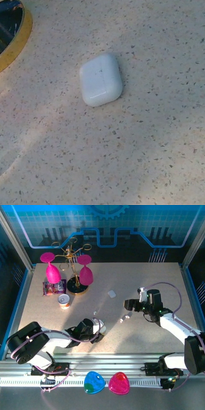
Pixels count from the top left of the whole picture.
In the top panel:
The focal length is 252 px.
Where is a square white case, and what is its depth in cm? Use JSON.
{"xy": [100, 79], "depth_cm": 26.0}
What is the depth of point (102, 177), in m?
0.240
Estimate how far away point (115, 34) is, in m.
0.304
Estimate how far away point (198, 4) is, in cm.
26.4
